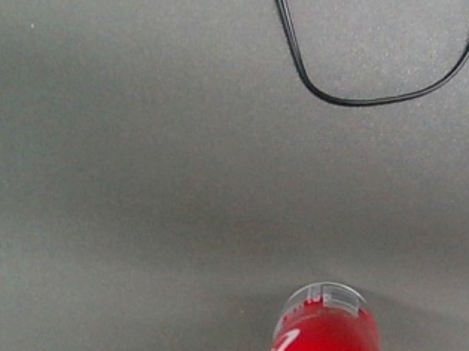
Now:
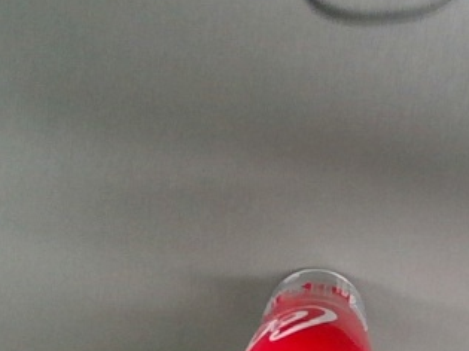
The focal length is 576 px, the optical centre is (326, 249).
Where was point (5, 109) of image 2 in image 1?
[25, 205]
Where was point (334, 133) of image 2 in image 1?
[339, 213]
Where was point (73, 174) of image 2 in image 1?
[91, 264]
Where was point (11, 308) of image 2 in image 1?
out of view
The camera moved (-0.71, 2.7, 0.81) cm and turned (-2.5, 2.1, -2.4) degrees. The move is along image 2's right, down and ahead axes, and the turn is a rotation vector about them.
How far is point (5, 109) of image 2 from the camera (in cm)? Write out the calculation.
In image 1: (25, 205)
Lens distortion: small
Corrected for the turn = (25, 205) rotated by (2.5, -2.1, 2.4) degrees = (-1, 165)
Shift in y = 165 - 109 = 56 px
Pixels from centre = 165 - 249 = -84 px
Depth = (focal length * move down - pixels from centre * move ahead) / shift = (576 * 2.7 - (-84) * 0.81) / 56 = (1555.2 - (-68.04)) / 56 = 1623.24 / 56 = 29.0 cm
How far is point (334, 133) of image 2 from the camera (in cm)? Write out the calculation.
In image 1: (339, 213)
Lens distortion: small
Corrected for the turn = (339, 213) rotated by (2.5, -2.1, 2.4) degrees = (320, 188)
Shift in y = 188 - 133 = 55 px
Pixels from centre = 188 - 249 = -61 px
Depth = (focal length * move down - pixels from centre * move ahead) / shift = (576 * 2.7 - (-61) * 0.81) / 55 = (1555.2 - (-49.41)) / 55 = 1604.61 / 55 = 29.2 cm
